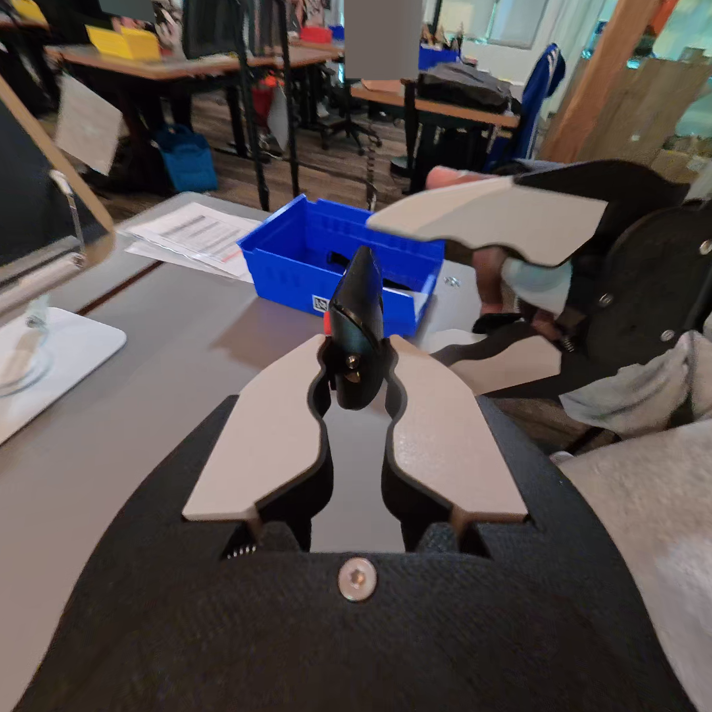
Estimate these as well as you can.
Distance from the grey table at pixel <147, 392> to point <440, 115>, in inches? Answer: ~65.4 in
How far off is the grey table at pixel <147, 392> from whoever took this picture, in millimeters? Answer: ~419 mm
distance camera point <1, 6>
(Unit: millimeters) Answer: ~2947 mm
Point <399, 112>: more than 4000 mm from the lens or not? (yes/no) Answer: No
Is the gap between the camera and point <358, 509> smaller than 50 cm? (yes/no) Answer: Yes
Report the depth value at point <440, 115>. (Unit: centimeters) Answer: ~145.1 cm
